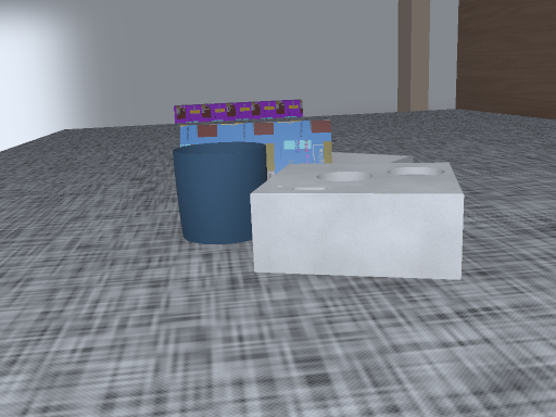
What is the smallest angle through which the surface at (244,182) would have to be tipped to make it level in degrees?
About 89°

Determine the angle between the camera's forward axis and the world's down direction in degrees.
About 77°

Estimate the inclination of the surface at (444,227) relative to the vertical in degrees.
About 0°

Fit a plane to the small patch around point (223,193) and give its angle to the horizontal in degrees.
About 88°

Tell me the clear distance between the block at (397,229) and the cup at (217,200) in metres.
About 0.011 metres

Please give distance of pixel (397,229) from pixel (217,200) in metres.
About 0.129 metres

